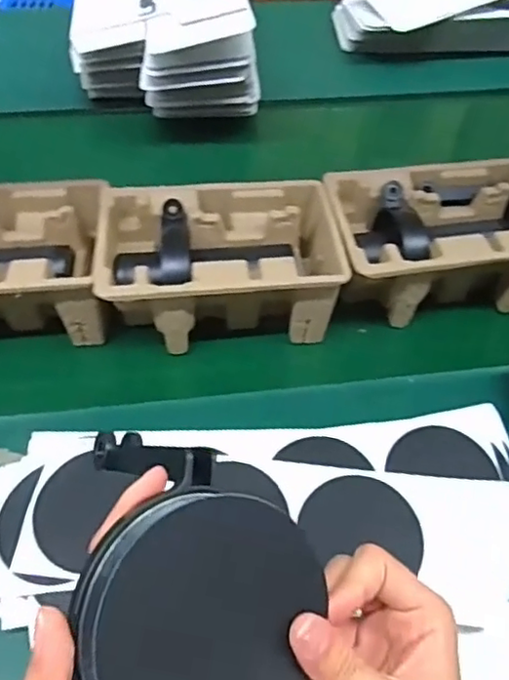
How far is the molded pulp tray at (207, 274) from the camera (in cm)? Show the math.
Opposite edges: (92, 275), (349, 264)
True size ≈ 25.6 cm
Size in the image = sqrt((349 - 92)^2 + (275 - 264)^2) = 257 px
Focal length ≈ 610 px
Distance = focal length * true size / size in the image = 610 * 25.6 / 257 = 60.8 cm
